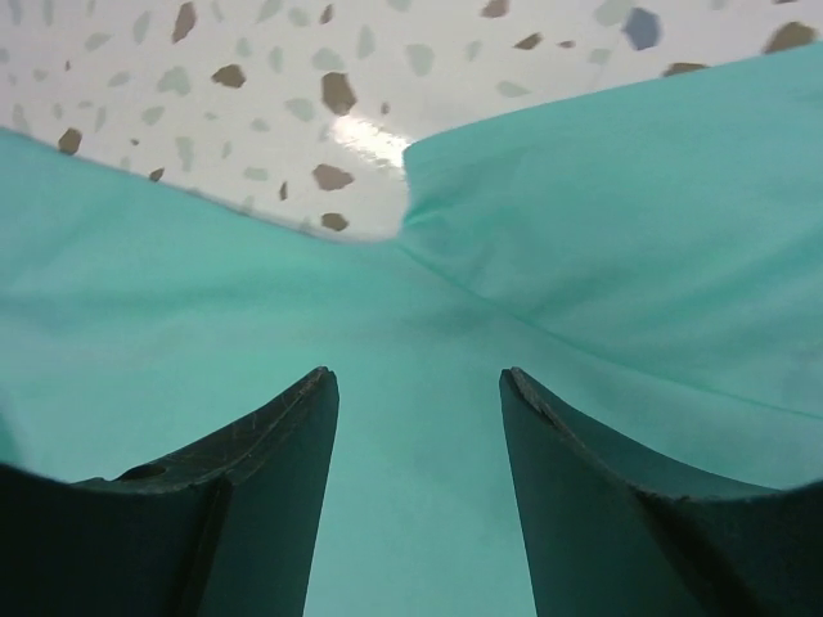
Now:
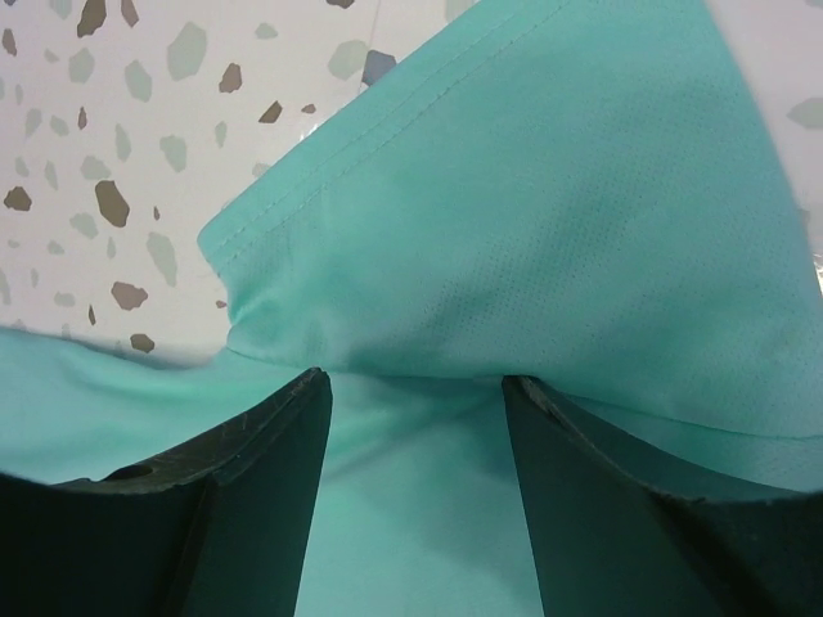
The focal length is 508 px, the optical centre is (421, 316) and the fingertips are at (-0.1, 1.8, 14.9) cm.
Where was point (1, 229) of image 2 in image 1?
[202, 101]
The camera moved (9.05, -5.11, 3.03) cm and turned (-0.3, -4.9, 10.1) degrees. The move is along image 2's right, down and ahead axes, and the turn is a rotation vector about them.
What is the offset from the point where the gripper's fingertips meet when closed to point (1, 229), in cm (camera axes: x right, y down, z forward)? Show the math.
Match in image 1: (202, 101)
Lens distortion: small
With the camera's turn undone = (202, 101) rotated by (0.3, 4.9, -10.1) degrees = (218, 142)
Disparity in x = 218 - 1 = 217 px
Pixels from centre = 218 - 421 = -203 px
Depth = (focal length · move right - pixels from centre · move ahead) / disparity = (508 · 9.05 - (-203) · 3.03) / 217 = (4597.4 - (-615.09)) / 217 = 5212.49 / 217 = 24.0 cm
Right of the camera ≈ -20.2 cm
Down from the camera ≈ -4.2 cm
From the fingertips = (right, down, depth) - fingertips = (-20.2, -4.2, 24.0) - (-0.1, 1.8, 14.9) = (-20.1, -6.0, 9.1) cm
Would closing now pinch that exact spot? no
